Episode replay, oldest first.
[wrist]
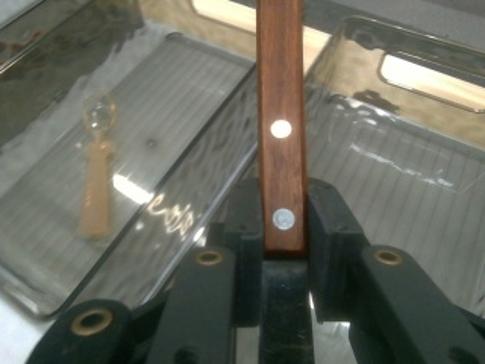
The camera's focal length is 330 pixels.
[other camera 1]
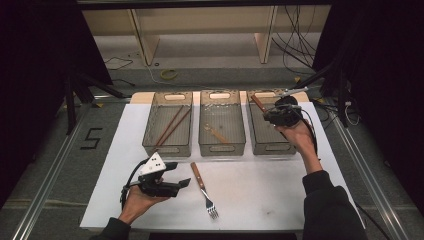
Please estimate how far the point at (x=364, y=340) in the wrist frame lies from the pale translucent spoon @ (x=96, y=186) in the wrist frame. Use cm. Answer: 23.2 centimetres
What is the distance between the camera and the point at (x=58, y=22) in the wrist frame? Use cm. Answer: 27.0 centimetres
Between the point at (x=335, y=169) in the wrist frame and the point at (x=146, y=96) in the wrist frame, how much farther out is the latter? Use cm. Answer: 4.7 centimetres
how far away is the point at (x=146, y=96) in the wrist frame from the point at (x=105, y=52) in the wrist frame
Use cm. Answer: 5.4 centimetres
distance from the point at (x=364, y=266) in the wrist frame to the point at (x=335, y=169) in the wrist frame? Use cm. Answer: 19.9 centimetres
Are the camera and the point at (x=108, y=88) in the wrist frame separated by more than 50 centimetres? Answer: no
